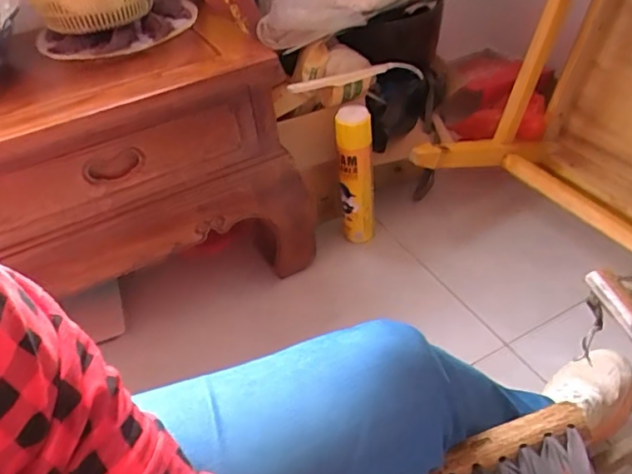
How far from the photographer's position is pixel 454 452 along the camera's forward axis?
46.0 cm

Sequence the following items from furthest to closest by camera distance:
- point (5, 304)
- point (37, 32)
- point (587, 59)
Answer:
point (587, 59) → point (37, 32) → point (5, 304)

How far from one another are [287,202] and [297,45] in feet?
1.113

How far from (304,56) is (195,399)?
2.624 feet

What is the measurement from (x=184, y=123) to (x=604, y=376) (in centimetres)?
70.3

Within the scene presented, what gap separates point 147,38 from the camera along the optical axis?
92.6 centimetres

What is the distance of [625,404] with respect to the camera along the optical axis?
729 millimetres

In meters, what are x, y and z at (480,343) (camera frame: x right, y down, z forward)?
(0.280, 0.181, 0.926)

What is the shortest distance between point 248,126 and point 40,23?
1.353ft

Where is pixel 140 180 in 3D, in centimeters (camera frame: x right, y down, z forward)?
(-27.3, -8.9, 84.5)

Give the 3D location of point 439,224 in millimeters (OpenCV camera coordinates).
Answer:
(259, -27, 1139)

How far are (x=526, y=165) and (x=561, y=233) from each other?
15.2 cm

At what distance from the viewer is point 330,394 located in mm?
374

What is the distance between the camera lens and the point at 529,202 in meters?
1.093

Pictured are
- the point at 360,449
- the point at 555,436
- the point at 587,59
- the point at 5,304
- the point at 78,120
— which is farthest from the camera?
the point at 587,59

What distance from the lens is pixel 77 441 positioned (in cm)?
26.5

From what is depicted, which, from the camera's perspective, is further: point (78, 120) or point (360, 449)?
point (78, 120)

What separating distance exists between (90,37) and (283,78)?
352 millimetres

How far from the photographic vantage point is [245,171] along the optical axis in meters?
0.898

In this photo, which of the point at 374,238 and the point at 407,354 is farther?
the point at 374,238

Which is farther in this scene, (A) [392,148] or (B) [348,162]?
(A) [392,148]

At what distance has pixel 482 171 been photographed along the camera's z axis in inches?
43.82

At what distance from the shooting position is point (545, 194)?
3.522ft
